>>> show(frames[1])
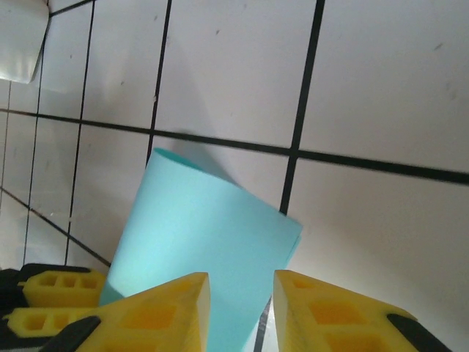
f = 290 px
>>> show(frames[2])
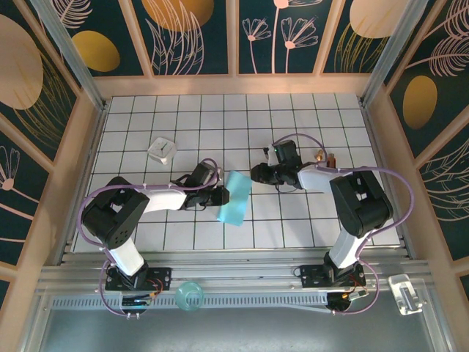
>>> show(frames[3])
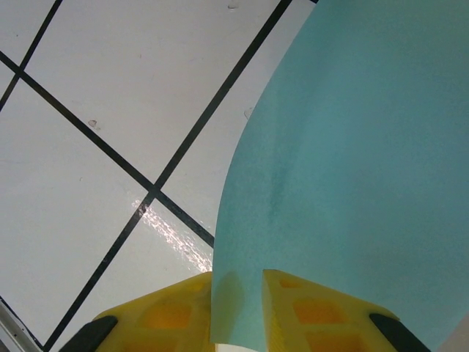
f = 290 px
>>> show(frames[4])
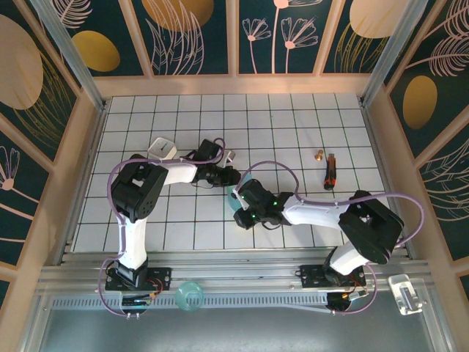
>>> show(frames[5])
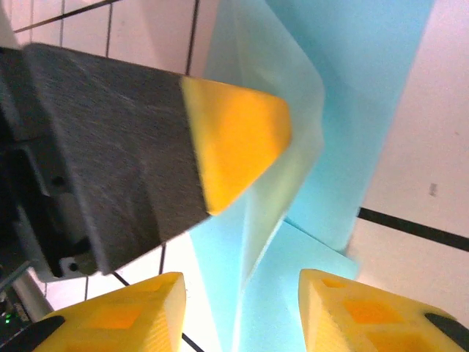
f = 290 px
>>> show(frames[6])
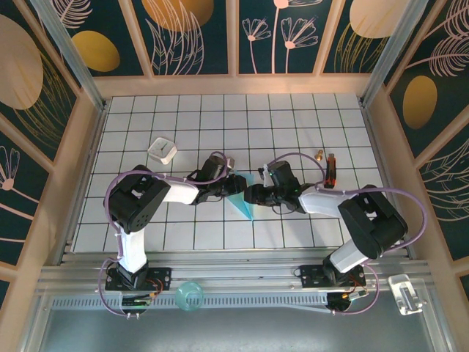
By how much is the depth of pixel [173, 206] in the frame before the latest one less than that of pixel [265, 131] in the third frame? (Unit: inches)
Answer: 1.5
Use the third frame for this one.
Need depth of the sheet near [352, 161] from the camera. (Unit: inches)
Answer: 3.9
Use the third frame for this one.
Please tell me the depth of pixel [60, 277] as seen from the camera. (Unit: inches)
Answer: 5.5
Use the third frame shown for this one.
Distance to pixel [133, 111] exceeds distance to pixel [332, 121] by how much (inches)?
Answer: 1.1
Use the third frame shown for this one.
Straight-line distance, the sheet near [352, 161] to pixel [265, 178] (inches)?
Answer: 1.2
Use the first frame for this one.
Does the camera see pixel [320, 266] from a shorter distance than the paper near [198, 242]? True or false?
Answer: true
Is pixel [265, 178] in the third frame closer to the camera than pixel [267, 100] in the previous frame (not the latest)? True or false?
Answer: false
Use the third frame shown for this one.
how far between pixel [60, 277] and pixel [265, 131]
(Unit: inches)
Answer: 4.7
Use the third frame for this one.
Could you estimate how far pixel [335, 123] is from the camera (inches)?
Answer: 4.0
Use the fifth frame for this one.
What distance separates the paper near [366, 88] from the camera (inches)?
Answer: 3.9
